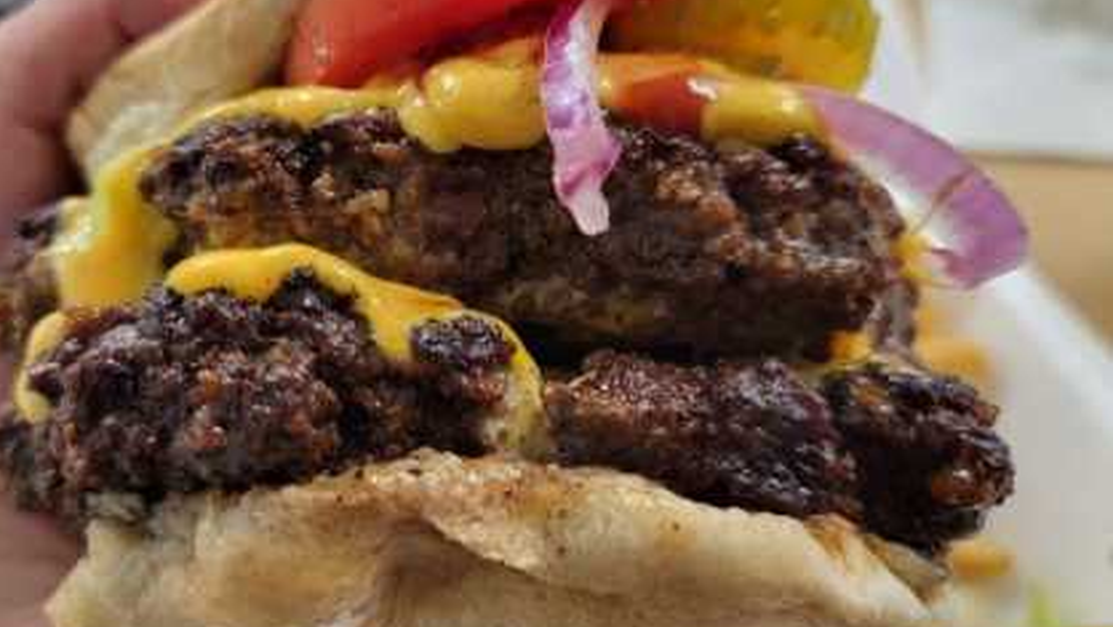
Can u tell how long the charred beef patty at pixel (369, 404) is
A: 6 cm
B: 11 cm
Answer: B
